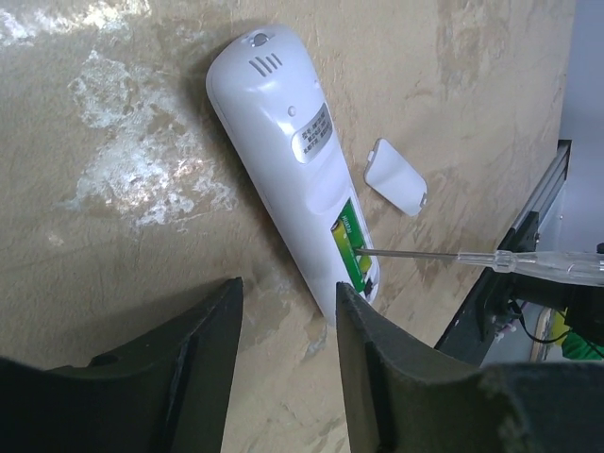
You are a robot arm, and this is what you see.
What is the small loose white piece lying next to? The white handheld device
How far is the point seen at (x=528, y=226) from me, looking through this camera (metres)? Roughly is fine. Format: JSON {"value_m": 0.48}
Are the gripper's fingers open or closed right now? The gripper is open.
Given 0.2 m, is the spot at (x=205, y=371) nearer the camera than that? Format: JSON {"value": true}
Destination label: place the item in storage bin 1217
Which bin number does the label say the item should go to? Bin 1217
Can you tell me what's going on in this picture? A white handheld device lies on a worn tan surface with its small cover off to the side, while a thin metal tool with a clear handle pokes into its open compartment, with dark gripper fingers in the foreground.
Is the spot at (x=228, y=353) nearer than 0.25 m to the camera or not? Format: JSON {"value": true}
